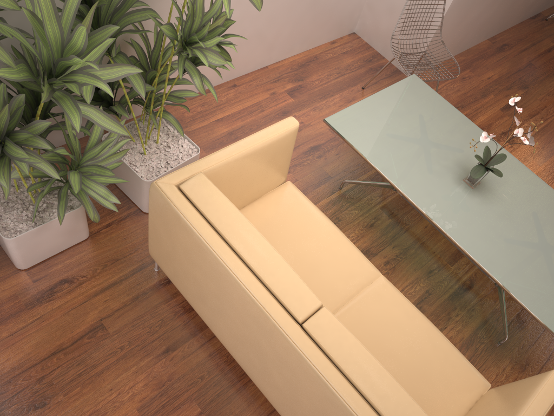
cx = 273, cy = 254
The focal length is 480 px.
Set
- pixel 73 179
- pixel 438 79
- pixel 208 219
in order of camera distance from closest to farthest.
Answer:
pixel 208 219 → pixel 73 179 → pixel 438 79

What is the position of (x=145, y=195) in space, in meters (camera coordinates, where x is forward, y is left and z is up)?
(2.77, 0.74, 0.34)

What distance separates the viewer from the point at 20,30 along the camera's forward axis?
76.1 inches

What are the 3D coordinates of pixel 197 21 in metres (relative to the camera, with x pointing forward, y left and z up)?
(1.93, 0.31, 0.94)

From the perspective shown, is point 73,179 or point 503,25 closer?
point 73,179

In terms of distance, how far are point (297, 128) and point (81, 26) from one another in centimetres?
125

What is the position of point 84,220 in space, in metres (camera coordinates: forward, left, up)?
(2.60, 1.03, 0.19)

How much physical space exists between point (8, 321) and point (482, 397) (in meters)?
2.37

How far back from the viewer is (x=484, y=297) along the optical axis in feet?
10.3

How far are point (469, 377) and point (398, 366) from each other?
0.37 m

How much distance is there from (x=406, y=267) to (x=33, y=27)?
2461 millimetres

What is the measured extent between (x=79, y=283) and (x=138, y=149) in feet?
2.78

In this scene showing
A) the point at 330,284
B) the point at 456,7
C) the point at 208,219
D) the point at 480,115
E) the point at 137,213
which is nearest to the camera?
the point at 208,219

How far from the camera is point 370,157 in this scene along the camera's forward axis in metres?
2.79

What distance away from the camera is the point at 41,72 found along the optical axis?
1.72 m

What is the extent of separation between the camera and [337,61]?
13.7ft

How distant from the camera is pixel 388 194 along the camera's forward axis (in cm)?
346

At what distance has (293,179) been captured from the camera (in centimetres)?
333

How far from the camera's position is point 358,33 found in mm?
4437

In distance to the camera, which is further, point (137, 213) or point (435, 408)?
point (137, 213)

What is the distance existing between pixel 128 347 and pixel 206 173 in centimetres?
100

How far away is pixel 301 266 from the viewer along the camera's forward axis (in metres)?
2.46
